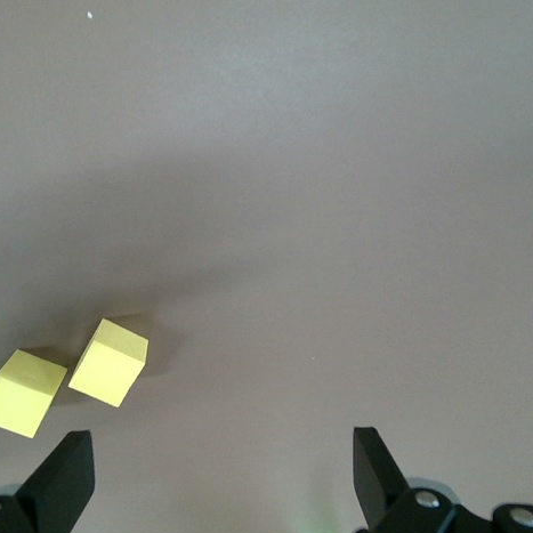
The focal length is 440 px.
the yellow cube @ column 23, row 390 left/right from fingers: 9.1 inches left
the yellow cube @ column 23, row 390 depth along approach from fingertips: 11.8 inches
